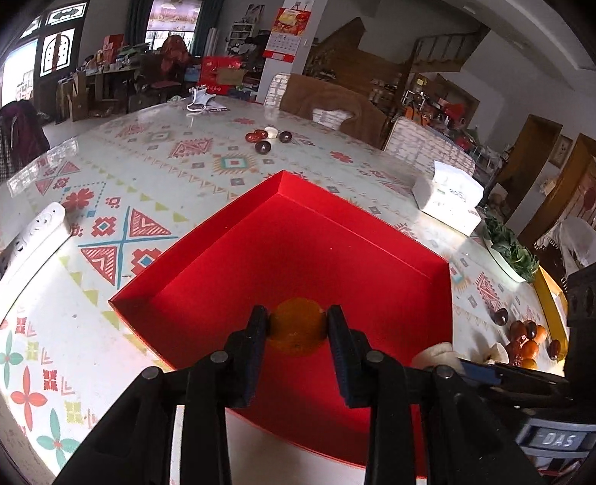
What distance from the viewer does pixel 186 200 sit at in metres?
0.243

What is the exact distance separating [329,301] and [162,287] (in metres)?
0.138

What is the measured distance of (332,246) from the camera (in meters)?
0.247

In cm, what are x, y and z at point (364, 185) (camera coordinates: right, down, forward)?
(11.8, -10.2, 39.6)

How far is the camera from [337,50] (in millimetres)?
2939

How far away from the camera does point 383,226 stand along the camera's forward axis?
254 millimetres

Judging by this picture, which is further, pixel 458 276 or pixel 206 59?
pixel 206 59

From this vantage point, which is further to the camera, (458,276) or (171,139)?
(171,139)

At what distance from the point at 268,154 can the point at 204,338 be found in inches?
12.71

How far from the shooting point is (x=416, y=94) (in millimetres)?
2086

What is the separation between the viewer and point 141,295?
13.4 centimetres

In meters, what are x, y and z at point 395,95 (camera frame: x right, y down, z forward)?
(1.217, -1.858, 2.346)

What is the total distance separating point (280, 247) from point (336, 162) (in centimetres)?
28.4

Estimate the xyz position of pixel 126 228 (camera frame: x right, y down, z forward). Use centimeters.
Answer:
(-17.2, -1.6, 19.0)

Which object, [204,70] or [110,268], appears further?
[204,70]

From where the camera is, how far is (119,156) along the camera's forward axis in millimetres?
276

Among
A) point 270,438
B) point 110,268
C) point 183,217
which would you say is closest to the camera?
point 270,438

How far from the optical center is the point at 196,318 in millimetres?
151

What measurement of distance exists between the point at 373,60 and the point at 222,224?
170.93 inches

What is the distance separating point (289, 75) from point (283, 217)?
0.797 metres

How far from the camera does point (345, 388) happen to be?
0.219 ft

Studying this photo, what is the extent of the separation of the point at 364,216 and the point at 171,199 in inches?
8.70

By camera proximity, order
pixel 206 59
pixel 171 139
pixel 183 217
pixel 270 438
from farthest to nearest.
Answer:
pixel 206 59, pixel 171 139, pixel 183 217, pixel 270 438
